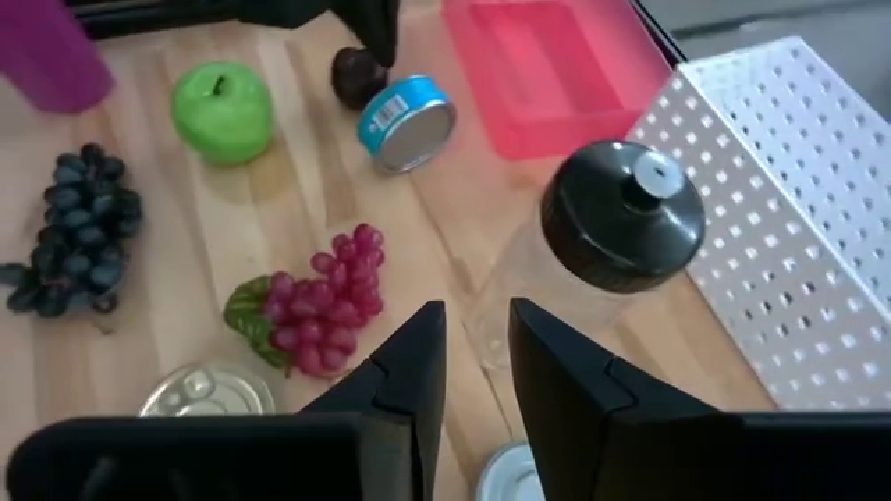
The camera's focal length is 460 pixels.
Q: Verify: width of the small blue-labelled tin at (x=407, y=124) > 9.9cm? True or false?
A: False
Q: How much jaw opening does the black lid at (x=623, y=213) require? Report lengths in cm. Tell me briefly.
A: About 6.4cm across.
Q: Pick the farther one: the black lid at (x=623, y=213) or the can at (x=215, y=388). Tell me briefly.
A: The more distant is the can.
